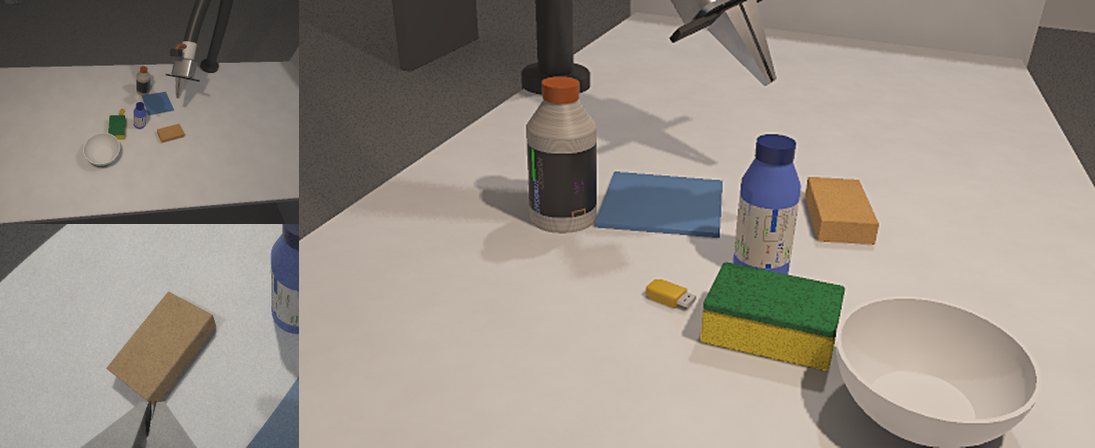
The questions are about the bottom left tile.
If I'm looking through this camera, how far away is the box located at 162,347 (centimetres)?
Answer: That's 26.5 cm.
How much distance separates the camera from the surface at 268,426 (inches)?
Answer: Maybe 8.8 in.
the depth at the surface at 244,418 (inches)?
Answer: Maybe 9.3 in.
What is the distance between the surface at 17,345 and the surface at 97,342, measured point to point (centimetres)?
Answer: They're about 11.2 cm apart.
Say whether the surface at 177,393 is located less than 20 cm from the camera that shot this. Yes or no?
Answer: No.
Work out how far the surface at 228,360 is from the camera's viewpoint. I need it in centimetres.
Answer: That's 26.3 cm.
